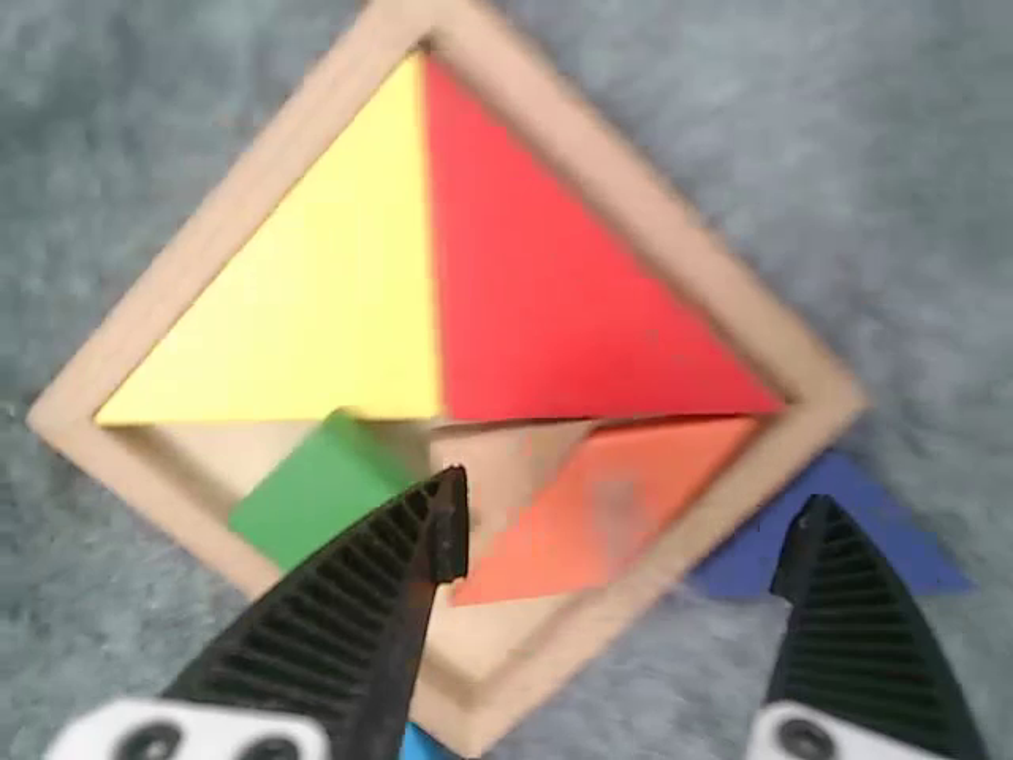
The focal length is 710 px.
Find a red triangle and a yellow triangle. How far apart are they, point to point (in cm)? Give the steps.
Red triangle: at (557, 328), depth ≈ 14.0 cm
Yellow triangle: at (314, 323), depth ≈ 13.9 cm
Gap across the image ≈ 4.7 cm
Depth gap = 14.0 − 13.9 = 0.1 cm
Distance = √(gap across the image² + depth gap²) = √(4.7² + 0.1²) = 4.7 cm
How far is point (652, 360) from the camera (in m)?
0.142
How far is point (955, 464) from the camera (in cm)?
16.1
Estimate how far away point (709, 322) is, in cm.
14.5
